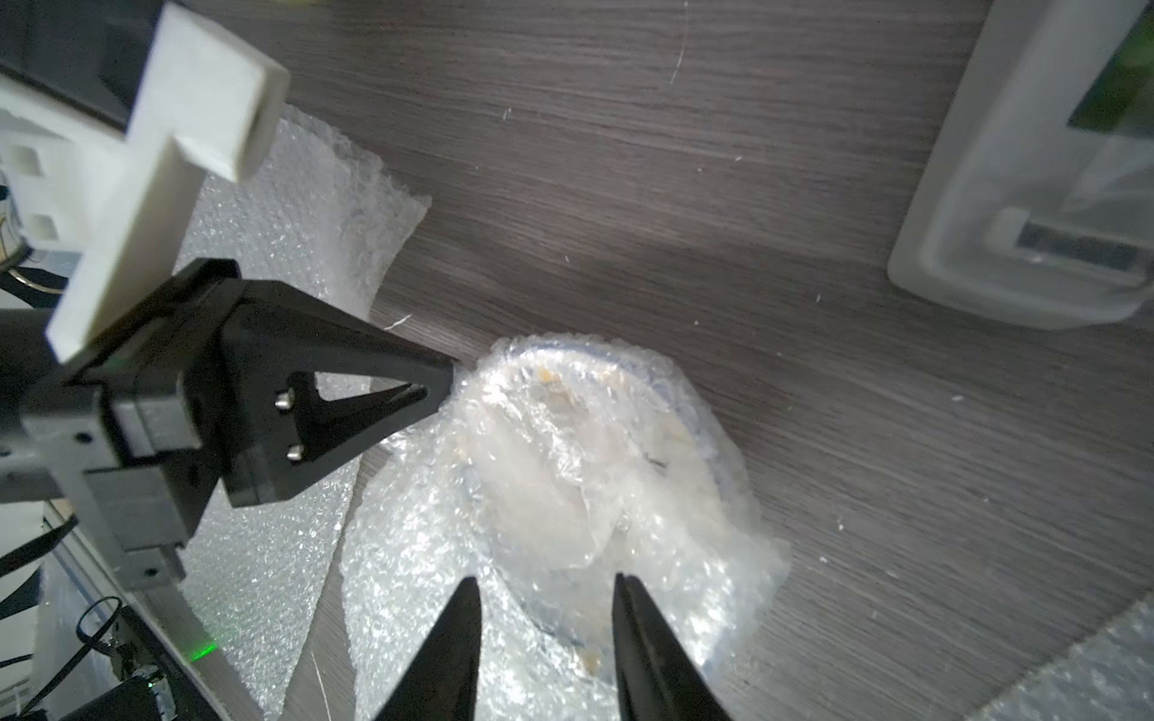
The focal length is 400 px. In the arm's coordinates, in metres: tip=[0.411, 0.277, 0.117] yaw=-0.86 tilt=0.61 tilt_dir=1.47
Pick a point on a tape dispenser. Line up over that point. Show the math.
Tape dispenser: at (1031, 218)
Where the gripper would land: (656, 476)
Offset right in the image ≈ 0.106 m
Offset up in the image ≈ 0.088 m
Image right, in the arm's axes = (cos(yaw), sin(yaw)) = (cos(-0.86), sin(-0.86)) = (0.652, -0.758)
Image up, in the arm's axes = (-sin(yaw), cos(yaw)) = (0.758, 0.652)
Move = offset right × image right + offset up × image up = 0.106 × (0.652, -0.758) + 0.088 × (0.758, 0.652) = (0.136, -0.023) m
New position = tip + move = (0.411, 0.277) + (0.136, -0.023) = (0.547, 0.254) m
Distance to move = √(0.136² + (-0.023)²) = 0.138 m
Lined up already (within 0.02 m)? 0.138 ≥ 0.02, so no
